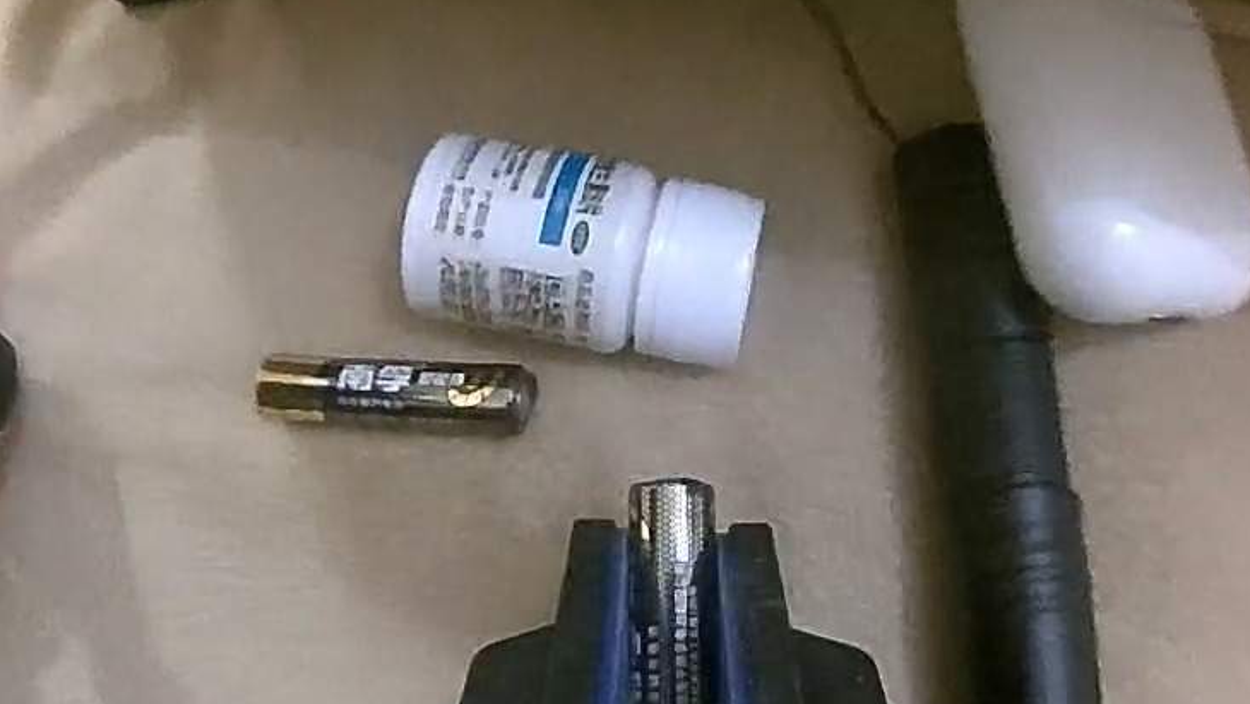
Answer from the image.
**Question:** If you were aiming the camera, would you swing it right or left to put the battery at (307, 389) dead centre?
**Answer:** Left.

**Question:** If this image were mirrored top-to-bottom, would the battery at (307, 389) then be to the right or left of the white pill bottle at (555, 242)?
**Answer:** Left.

